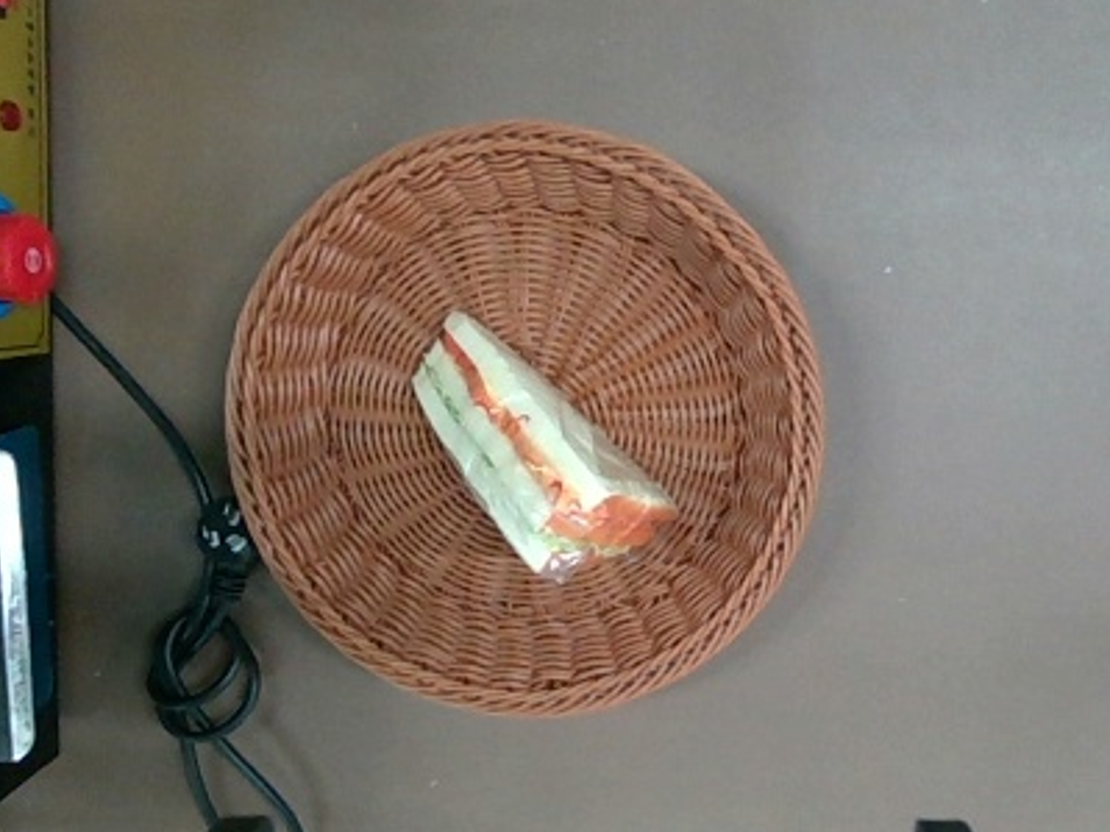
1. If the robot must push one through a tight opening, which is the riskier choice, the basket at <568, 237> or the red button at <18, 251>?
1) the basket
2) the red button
1)
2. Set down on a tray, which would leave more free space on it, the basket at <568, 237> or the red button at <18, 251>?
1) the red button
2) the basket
1)
